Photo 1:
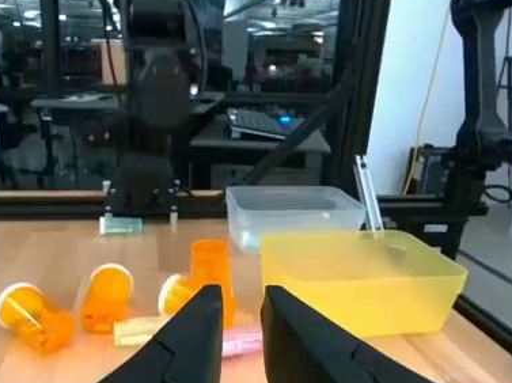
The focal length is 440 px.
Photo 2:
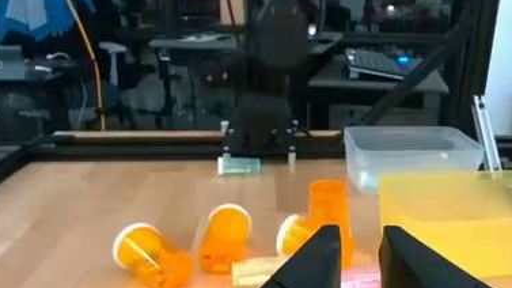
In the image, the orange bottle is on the left.
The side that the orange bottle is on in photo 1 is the left.
